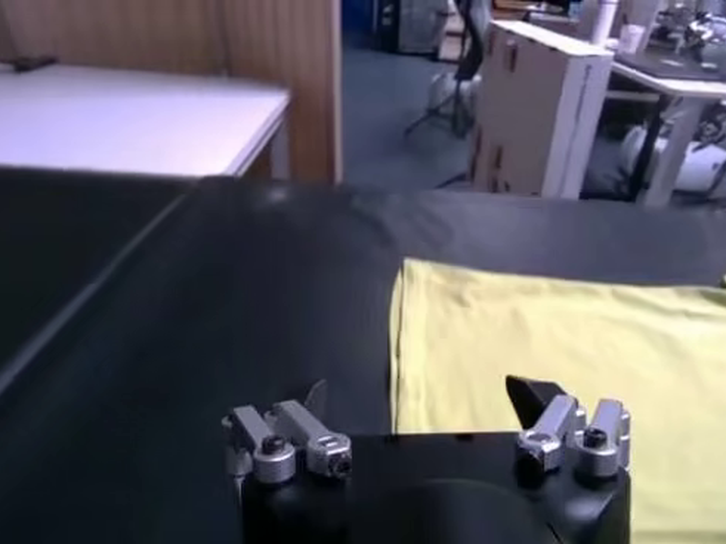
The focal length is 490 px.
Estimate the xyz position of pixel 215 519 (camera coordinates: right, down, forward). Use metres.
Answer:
(-0.079, 0.134, 0.267)

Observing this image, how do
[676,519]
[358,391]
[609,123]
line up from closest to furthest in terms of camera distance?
[676,519], [358,391], [609,123]

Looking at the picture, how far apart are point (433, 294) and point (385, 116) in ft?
11.570

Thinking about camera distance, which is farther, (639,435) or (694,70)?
(694,70)

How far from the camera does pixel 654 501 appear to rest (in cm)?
27.0

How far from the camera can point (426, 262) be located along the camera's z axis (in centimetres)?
48.5

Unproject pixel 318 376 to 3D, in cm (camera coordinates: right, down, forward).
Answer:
(-3.1, 7.6, 35.8)

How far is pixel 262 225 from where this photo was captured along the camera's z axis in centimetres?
54.4

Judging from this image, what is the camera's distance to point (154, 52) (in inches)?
51.29

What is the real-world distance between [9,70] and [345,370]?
45.69 inches

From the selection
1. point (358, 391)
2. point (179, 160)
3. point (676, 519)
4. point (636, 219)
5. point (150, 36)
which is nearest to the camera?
point (676, 519)

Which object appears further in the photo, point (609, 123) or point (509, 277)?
point (609, 123)

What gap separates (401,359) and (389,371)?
0.045 feet

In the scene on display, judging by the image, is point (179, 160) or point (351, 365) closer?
point (351, 365)

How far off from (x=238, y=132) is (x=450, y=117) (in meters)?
3.017

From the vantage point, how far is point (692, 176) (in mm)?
2505

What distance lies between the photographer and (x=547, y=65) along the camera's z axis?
120.3cm

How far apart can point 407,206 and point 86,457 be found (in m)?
0.409

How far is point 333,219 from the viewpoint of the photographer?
22.00 inches

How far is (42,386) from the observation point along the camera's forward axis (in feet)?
1.134

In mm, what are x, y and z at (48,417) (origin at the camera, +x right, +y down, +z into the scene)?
(-200, 93, 324)

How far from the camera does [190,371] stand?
0.359m

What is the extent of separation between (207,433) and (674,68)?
1656 mm
